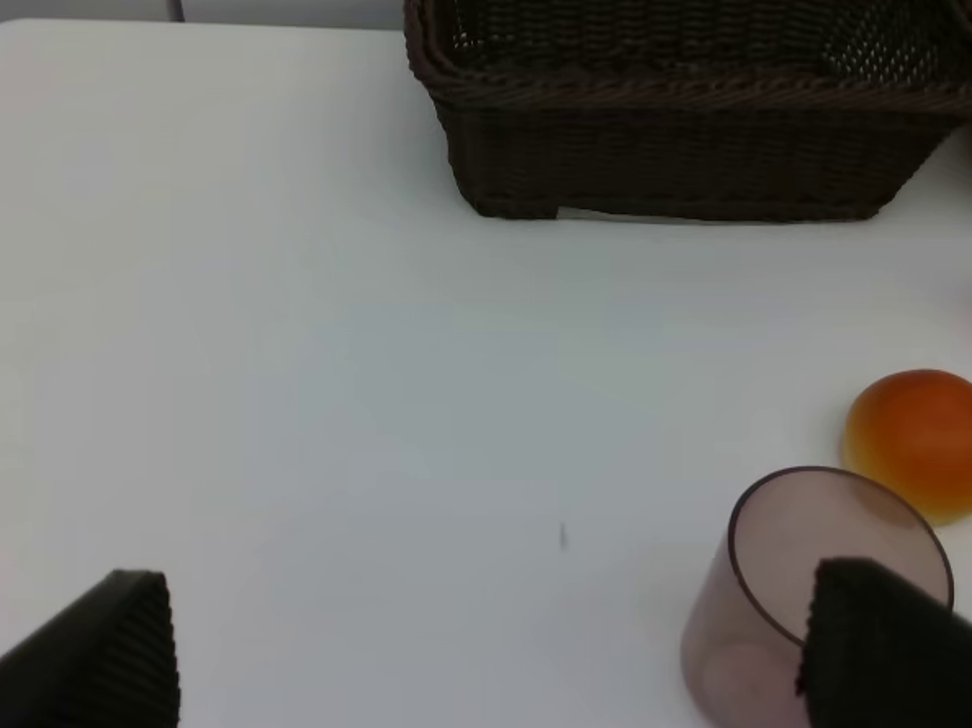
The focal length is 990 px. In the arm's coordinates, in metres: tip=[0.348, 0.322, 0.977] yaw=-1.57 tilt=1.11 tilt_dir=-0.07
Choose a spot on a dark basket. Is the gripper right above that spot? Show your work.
Dark basket: at (745, 87)
Spot straight below the gripper: below the picture
Offset right in the picture: about 0.153 m
Offset up in the picture: about 0.341 m
Picture right, in the arm's axes = (cos(yaw), sin(yaw)) = (cos(-1.57), sin(-1.57)) = (0.001, -1.000)
Picture up, in the arm's axes = (-sin(yaw), cos(yaw)) = (1.000, 0.001)
Move = offset right * picture right + offset up * picture up = 0.153 * (0.001, -1.000) + 0.341 * (1.000, 0.001) = (0.341, -0.153) m
New position = tip + move = (0.348, 0.322) + (0.341, -0.153) = (0.689, 0.169) m
Length of the move = sqrt(0.341^2 + (-0.153)^2) = 0.374 m
Lined up (within 0.02 m)? 0.374 >= 0.02, so no
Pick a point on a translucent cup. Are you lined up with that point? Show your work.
Translucent cup: at (804, 516)
Spot straight below the gripper: below the picture
Offset right in the picture: about 0.135 m
Offset up in the picture: about 0.118 m
Picture right, in the arm's axes = (cos(yaw), sin(yaw)) = (cos(-1.57), sin(-1.57)) = (0.001, -1.000)
Picture up, in the arm's axes = (-sin(yaw), cos(yaw)) = (1.000, 0.001)
Move = offset right * picture right + offset up * picture up = 0.135 * (0.001, -1.000) + 0.118 * (1.000, 0.001) = (0.118, -0.135) m
New position = tip + move = (0.348, 0.322) + (0.118, -0.135) = (0.466, 0.187) m
Length of the move = sqrt(0.118^2 + (-0.135)^2) = 0.179 m
Lined up (within 0.02 m)? 0.179 >= 0.02, so no
